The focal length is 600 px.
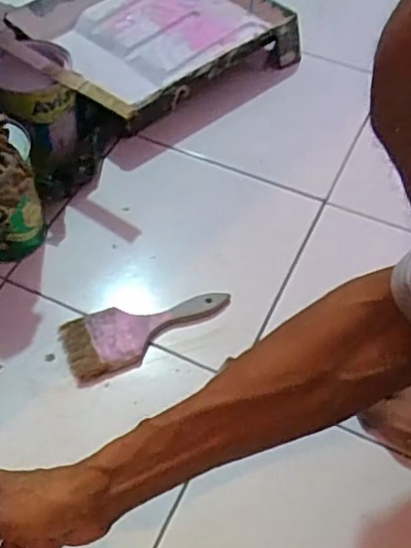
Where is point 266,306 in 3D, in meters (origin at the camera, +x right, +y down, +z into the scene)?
(0.070, 0.039, 0.713)

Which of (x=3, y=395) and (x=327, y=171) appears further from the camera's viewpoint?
(x=327, y=171)

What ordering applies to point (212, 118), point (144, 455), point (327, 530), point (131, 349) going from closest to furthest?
point (144, 455) < point (327, 530) < point (131, 349) < point (212, 118)

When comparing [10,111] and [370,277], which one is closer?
[370,277]

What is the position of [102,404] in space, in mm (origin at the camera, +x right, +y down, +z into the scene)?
(-108, 138, 619)

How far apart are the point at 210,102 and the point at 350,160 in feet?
0.721

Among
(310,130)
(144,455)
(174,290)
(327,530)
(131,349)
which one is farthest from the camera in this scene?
(310,130)

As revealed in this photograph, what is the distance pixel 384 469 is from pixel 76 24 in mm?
812

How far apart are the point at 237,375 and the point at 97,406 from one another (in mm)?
251

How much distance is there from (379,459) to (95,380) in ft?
0.979

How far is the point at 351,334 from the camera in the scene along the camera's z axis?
1.306 ft

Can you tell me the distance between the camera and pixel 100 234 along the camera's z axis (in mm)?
750

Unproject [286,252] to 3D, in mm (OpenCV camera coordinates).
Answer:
(100, -25, 777)

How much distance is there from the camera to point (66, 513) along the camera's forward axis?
1.329 feet

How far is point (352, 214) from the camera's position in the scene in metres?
0.806

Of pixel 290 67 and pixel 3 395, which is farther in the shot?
pixel 290 67

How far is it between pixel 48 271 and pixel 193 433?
1.200 feet

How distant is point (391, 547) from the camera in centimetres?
57.1

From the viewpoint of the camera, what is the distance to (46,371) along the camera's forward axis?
2.076 feet

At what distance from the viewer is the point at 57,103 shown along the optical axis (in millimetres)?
754

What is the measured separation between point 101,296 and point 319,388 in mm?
361

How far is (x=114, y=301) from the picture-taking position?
699mm

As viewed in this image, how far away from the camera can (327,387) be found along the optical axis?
1.325 feet
